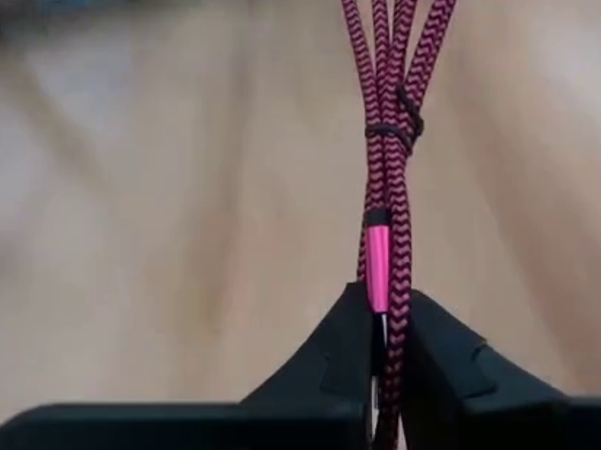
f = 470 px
Which is nearer to us in this shot, the point at (50, 354) or the point at (2, 143)? -> point at (50, 354)
What distance separates the point at (89, 398) from the camera (centimeters)? Leave out the unit. -> 17.3
Next: the point at (403, 407) or the point at (495, 63), which is closer to the camera? -> point at (403, 407)
closer to camera: the point at (517, 153) or the point at (384, 208)? -> point at (384, 208)
Distance of the point at (403, 407) relative to the point at (517, 153) (centimeters)? Leave out the unit. -> 14.6
